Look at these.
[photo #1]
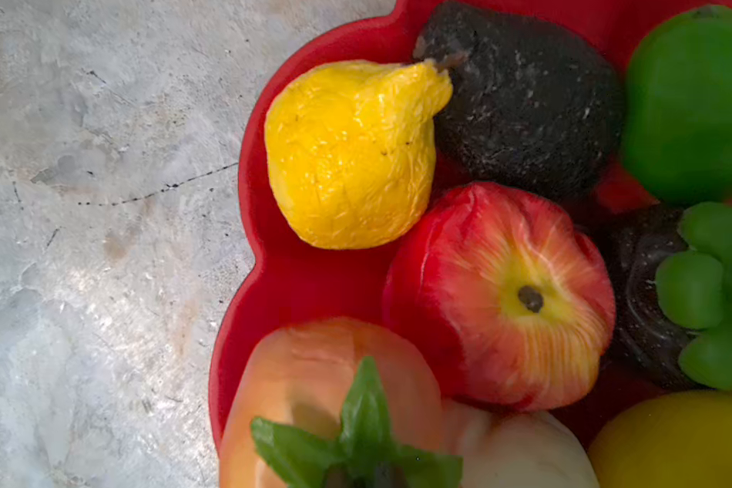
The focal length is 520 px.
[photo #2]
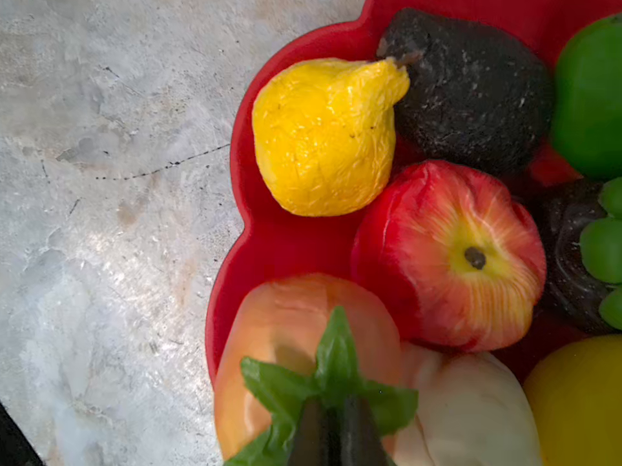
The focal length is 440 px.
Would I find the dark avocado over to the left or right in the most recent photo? right
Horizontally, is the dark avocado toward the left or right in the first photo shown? right
